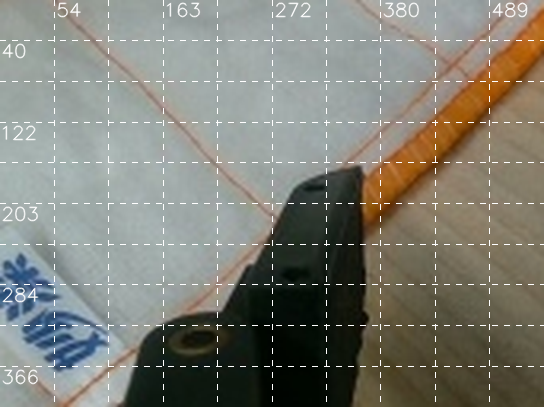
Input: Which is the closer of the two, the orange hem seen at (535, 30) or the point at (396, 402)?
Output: point at (396, 402)
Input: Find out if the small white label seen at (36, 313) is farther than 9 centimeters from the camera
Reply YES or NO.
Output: YES
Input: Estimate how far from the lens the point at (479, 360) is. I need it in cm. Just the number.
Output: 11.0
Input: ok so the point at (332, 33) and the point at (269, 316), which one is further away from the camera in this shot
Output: point at (332, 33)
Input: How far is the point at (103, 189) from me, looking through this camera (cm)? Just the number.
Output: 14.3
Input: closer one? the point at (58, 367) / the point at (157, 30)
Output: point at (58, 367)
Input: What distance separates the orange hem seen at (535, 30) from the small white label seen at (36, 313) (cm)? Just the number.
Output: 11.1
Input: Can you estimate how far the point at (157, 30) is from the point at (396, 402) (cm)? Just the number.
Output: 9.6
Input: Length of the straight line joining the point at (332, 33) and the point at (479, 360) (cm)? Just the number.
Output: 7.6
